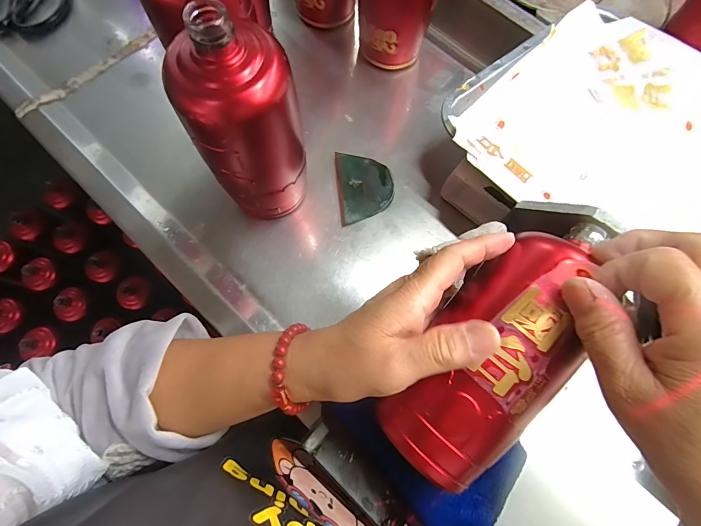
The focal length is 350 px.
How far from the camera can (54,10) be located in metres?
0.437

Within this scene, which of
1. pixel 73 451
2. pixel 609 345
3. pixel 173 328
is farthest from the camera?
pixel 173 328

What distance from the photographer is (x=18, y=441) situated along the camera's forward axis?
193mm

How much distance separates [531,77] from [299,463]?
1.437 feet

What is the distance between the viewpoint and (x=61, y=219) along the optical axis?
82.1cm

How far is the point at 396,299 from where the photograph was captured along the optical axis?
7.80 inches

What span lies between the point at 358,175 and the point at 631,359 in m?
0.282

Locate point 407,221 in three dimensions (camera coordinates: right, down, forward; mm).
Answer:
(60, -43, 366)

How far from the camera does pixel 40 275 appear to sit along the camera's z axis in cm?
77.1

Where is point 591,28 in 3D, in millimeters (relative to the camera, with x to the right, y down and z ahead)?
(259, -251, 374)

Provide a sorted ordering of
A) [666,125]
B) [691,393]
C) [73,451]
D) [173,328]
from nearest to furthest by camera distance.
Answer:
1. [691,393]
2. [73,451]
3. [173,328]
4. [666,125]

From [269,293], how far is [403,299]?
0.179 metres

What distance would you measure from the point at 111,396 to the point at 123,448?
0.040 meters

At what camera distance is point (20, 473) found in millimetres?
177

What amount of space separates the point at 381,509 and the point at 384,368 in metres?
0.164

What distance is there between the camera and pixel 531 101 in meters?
0.355

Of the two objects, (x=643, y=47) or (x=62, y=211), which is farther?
(x=62, y=211)

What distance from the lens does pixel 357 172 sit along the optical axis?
0.375 m

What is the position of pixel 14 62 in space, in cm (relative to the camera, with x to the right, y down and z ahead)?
(-39.8, -23.7, 41.3)

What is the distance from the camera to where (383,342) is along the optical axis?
18.7cm

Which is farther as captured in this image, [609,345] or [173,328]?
[173,328]

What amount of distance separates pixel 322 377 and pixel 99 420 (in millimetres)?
153

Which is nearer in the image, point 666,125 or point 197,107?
point 197,107
